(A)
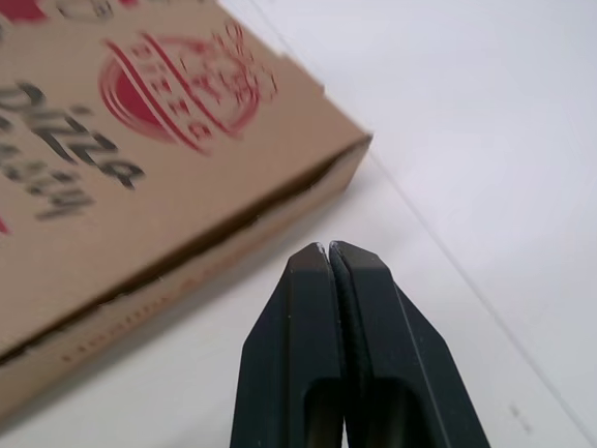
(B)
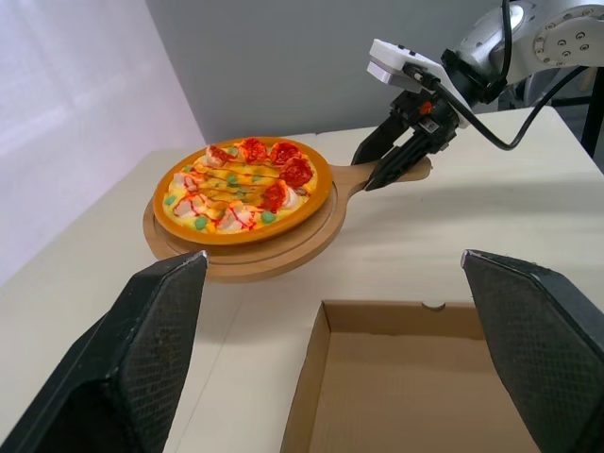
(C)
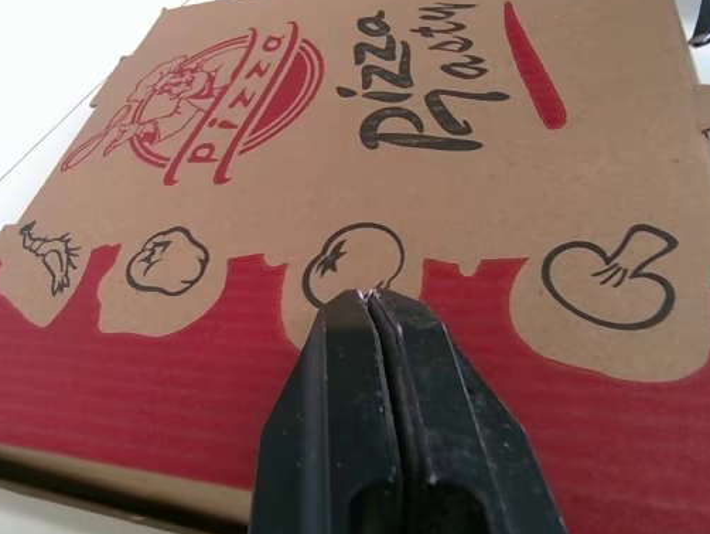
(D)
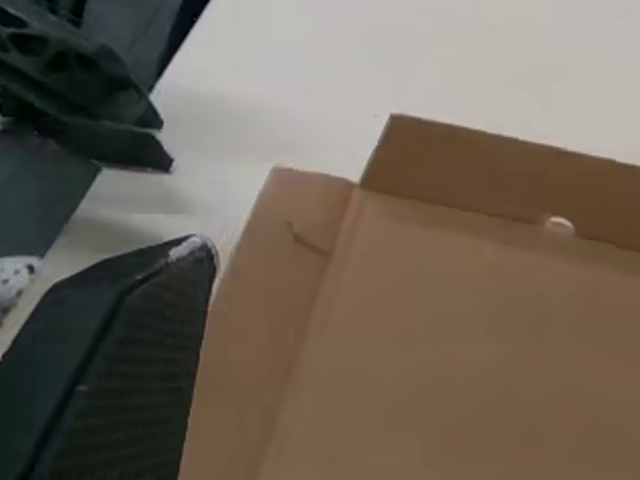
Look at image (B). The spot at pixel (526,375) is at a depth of 7.4 centimeters.
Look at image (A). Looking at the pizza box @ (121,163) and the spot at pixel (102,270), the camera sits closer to the spot at pixel (102,270).
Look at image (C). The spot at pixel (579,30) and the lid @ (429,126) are 5.2 centimeters apart.
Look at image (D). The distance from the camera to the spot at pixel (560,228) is 35.0 centimeters.
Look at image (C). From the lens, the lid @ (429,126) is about 13.7 centimeters away.
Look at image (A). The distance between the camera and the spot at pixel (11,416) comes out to 13.8 centimeters.
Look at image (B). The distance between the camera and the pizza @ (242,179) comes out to 34.8 centimeters.
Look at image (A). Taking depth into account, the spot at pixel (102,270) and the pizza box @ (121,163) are 4.2 centimeters apart.
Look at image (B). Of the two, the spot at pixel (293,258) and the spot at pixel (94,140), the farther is the spot at pixel (94,140).
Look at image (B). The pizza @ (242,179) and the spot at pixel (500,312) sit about 29.1 centimeters from each other.
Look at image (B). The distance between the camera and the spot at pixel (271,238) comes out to 29.5 centimeters.
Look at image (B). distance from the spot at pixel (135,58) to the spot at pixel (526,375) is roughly 88.6 centimeters
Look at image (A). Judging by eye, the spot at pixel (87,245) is 12.3 centimeters from the camera.
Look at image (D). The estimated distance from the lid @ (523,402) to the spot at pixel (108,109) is 18.4 centimeters.
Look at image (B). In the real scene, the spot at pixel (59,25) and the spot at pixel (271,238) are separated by 64.7 centimeters, point to point.
